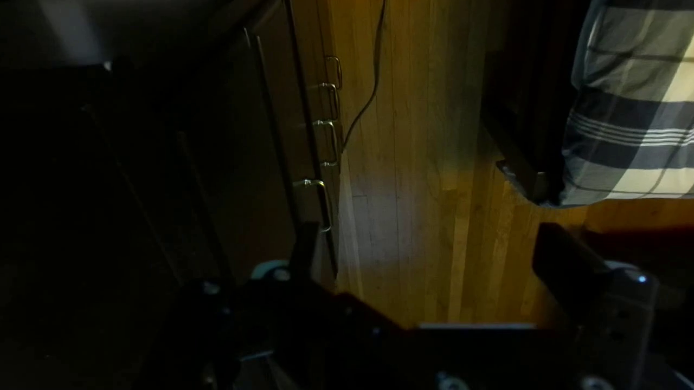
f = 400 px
Of point (466, 292) and point (616, 215), the more remote from the camera is point (466, 292).
Comparing how far point (403, 72) and point (201, 259) are from the camera, the farther is point (403, 72).
The depth at point (351, 97) is 1.4 m.
The segment joining point (354, 152) and point (616, 215) has a length of 1.2 m.
